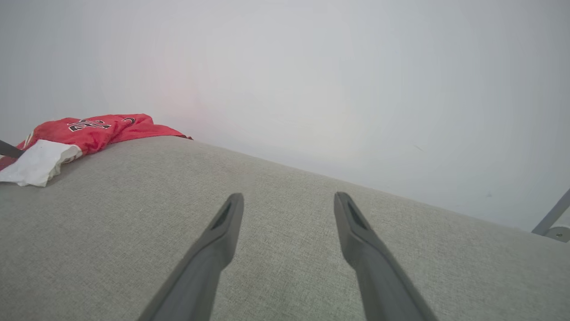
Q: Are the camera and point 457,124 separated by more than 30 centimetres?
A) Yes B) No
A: A
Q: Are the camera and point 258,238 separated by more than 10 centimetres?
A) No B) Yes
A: B
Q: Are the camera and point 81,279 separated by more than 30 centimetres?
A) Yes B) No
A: B
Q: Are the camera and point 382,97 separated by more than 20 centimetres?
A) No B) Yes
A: B
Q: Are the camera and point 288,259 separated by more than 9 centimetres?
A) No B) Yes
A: B
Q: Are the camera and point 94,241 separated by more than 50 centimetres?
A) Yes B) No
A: B
